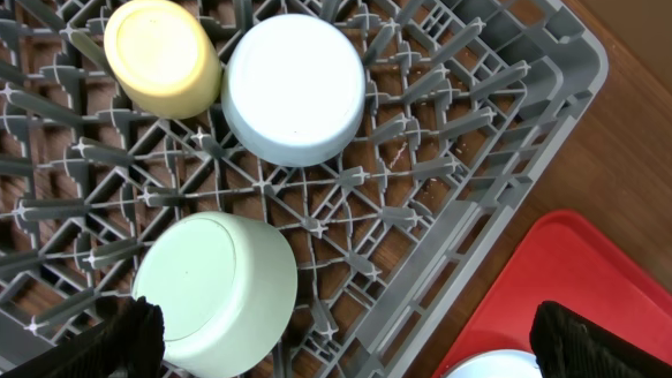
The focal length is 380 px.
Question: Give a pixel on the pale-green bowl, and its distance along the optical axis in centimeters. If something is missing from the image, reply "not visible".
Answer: x=214, y=293, 23.4cm

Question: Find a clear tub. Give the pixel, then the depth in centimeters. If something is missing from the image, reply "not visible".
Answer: not visible

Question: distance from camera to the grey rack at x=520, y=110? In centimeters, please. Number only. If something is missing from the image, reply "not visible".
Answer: 38.2

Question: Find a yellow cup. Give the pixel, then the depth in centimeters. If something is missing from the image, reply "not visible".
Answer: x=160, y=53, 22.4cm

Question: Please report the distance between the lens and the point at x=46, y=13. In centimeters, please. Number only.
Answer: 28.6

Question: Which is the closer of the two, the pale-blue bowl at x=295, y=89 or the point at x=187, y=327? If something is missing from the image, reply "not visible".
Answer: point at x=187, y=327

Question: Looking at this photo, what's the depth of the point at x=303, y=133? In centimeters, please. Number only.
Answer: 26.9

